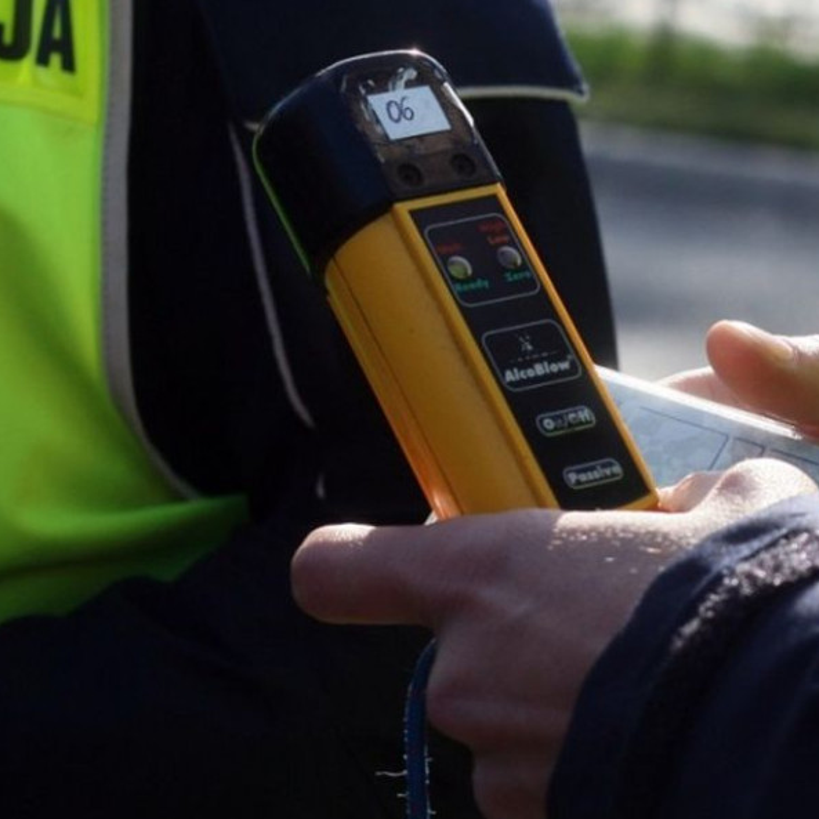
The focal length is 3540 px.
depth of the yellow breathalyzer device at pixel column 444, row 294 1199 mm
